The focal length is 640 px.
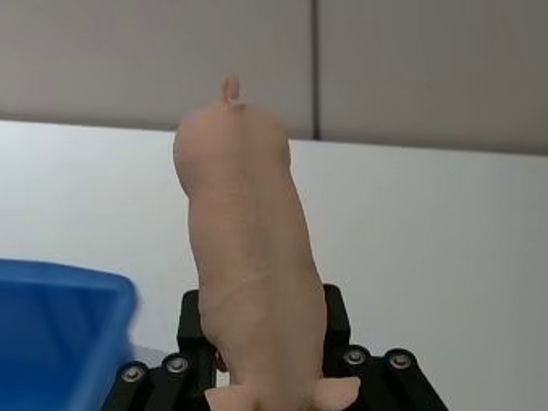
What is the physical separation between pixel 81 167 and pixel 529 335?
0.332 metres

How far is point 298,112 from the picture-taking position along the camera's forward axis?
0.497 metres

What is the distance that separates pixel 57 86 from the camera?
1.727ft

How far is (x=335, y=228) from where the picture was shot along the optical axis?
1.402 feet

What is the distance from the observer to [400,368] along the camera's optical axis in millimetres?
149

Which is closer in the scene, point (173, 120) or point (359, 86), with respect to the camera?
point (359, 86)

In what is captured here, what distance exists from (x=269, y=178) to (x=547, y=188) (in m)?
0.343

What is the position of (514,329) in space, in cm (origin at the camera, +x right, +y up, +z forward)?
(13.2, -6.7, 36.4)

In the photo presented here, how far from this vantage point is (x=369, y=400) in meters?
0.144

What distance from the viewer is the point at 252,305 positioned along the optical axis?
14.8 centimetres

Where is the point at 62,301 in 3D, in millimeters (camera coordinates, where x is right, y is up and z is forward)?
(-104, -47, 312)

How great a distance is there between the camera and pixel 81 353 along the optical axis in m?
0.339

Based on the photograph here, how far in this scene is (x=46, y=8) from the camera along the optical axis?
477 mm

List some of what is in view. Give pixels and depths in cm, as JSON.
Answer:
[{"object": "pig", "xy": [249, 248], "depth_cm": 15.1}]

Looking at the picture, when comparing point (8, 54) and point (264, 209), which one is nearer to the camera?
point (264, 209)

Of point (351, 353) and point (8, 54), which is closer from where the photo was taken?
point (351, 353)

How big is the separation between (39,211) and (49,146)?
7.8 centimetres

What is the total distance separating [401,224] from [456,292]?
6.2cm
